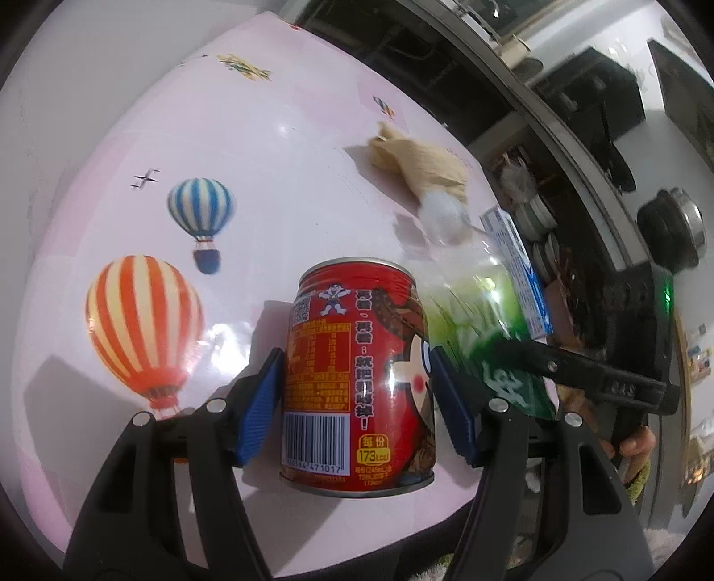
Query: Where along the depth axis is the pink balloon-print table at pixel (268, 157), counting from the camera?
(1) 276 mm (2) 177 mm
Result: 2
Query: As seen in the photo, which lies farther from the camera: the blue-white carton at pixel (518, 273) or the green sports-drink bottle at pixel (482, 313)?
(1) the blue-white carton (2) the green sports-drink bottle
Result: 1
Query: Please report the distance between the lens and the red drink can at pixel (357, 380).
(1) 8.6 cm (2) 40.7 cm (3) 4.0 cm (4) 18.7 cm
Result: 1
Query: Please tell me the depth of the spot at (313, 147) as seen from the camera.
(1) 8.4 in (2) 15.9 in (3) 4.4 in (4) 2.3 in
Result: 1
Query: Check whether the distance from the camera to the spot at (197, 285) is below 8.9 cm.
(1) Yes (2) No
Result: 2
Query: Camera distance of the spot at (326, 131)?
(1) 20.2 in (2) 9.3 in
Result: 2
